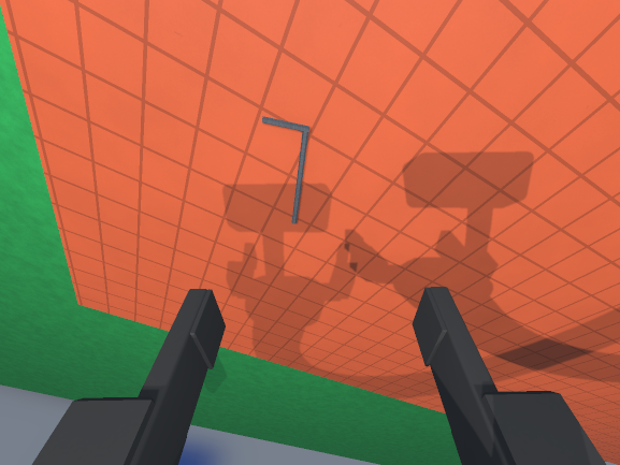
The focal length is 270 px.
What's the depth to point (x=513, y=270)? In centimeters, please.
22.1cm
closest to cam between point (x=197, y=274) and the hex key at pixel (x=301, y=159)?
the hex key at pixel (x=301, y=159)
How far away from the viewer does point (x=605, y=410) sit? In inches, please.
15.2in
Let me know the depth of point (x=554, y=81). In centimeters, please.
13.7cm
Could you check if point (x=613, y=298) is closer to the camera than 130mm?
no
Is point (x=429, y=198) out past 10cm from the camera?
yes
